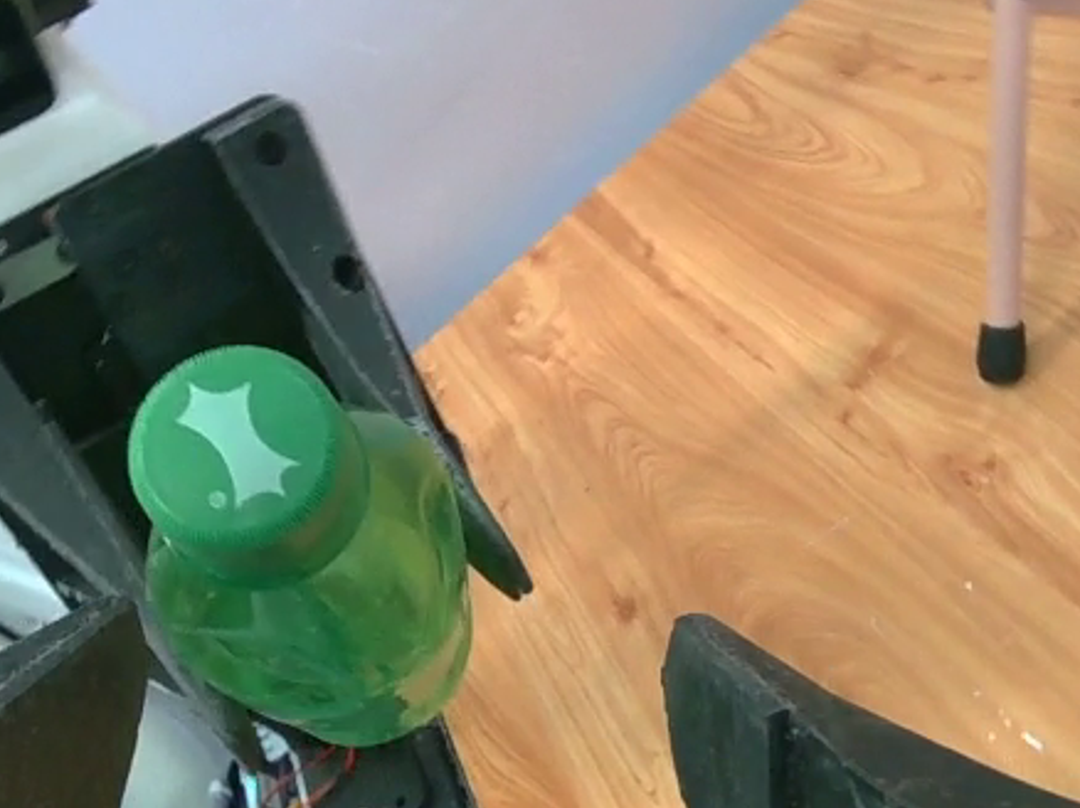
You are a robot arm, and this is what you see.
A hand reaching in from which edge of the photo is more likely to knock the green cap near (x=240, y=434), right or left?
Answer:
left
Suppose another picture is butted against this photo's left edge. Is the green bottle near (x=289, y=488) nearer that shared border than the opposite edge?
Answer:
yes
If you swept your gaze across the photo from one side edge to the other, which edge, right or left, should you start from to reach the green bottle near (x=289, y=488) as early as possible?
Answer:
left
